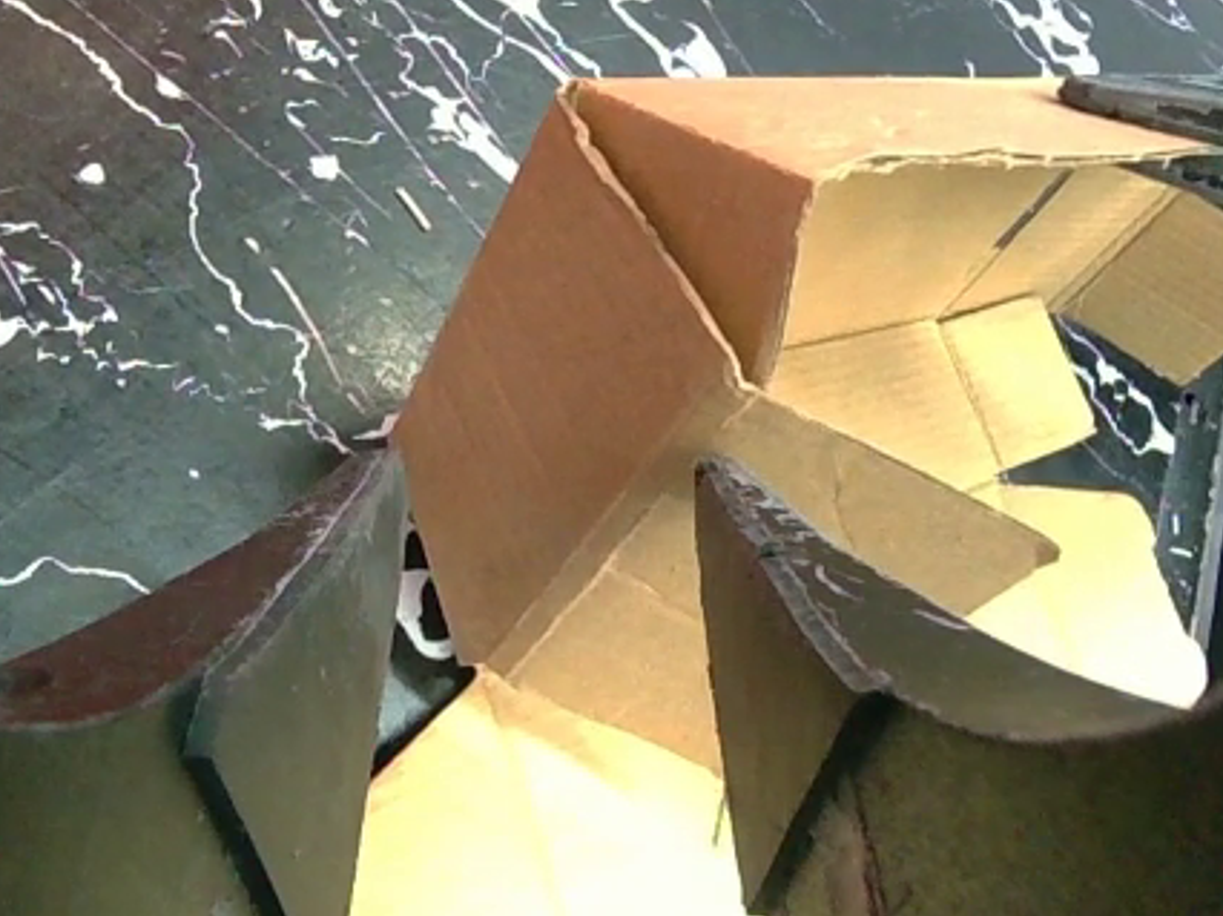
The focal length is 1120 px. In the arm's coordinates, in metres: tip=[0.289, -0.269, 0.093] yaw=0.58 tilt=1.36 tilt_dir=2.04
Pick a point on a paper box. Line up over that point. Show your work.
Paper box: at (736, 308)
Going straight down, the gripper lands at: (350, 608)
Gap right in the image ≈ 0.014 m
Gap up in the image ≈ 0.017 m
Image right, in the arm's axes = (cos(yaw), sin(yaw)) = (cos(0.58), sin(0.58)) = (0.836, 0.548)
Image up, in the arm's axes = (-sin(yaw), cos(yaw)) = (-0.548, 0.836)
Move = gap right × image right + gap up × image up = 0.014 × (0.836, 0.548) + 0.017 × (-0.548, 0.836) = (0.002, 0.022) m
Target = tip + move = (0.289, -0.269) + (0.002, 0.022) = (0.291, -0.247) m
Length of the move = √(0.002² + 0.022²) = 0.022 m
Lined up before the move (within 0.02 m)? 0.022 ≥ 0.02, so no
